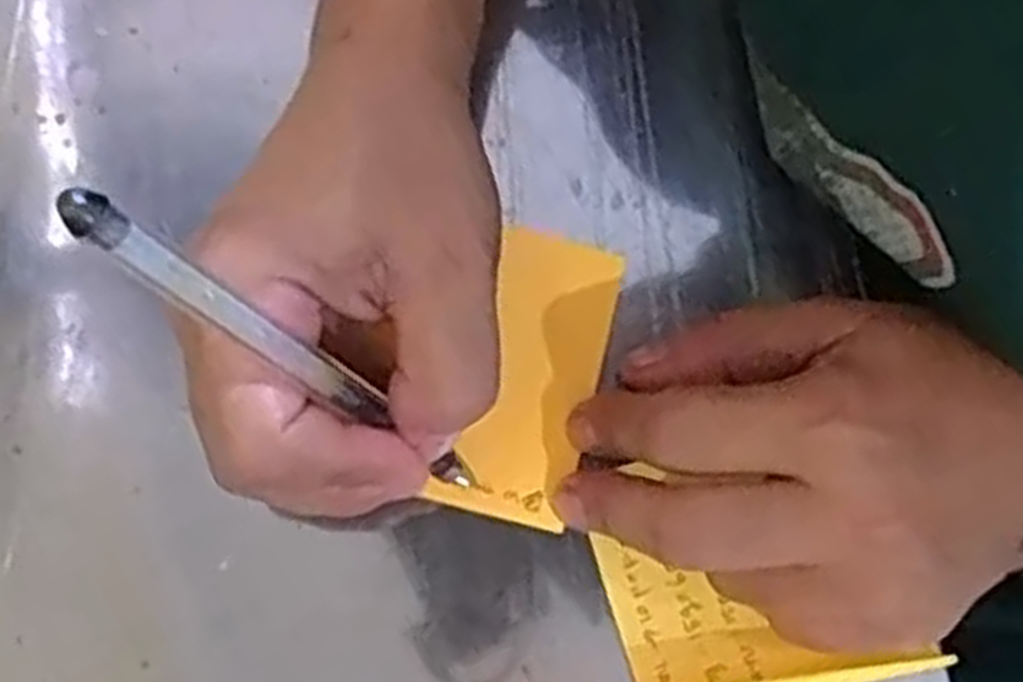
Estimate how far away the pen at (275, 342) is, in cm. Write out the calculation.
Edge pixels: (58, 195), (471, 478)
Physical size parallel to the image plane ≈ 10.6 cm
Size in pixels = √((471 - 58)² + (478 - 195)²) = 501 px
Focal length ≈ 1160 px
Depth = focal length × physical size / size in pixels = 1160 × 10.6 / 501 = 24.5 cm
